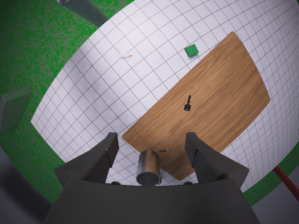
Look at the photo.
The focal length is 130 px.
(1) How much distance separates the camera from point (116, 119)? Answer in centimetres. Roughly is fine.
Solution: 43 centimetres.
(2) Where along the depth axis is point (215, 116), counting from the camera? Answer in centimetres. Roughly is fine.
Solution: 41 centimetres.
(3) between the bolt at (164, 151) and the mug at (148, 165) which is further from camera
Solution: The bolt.
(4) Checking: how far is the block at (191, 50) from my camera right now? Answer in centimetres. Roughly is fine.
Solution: 33 centimetres.
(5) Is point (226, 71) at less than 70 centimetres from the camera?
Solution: Yes.
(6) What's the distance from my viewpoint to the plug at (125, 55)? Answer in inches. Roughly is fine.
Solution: 14 inches.
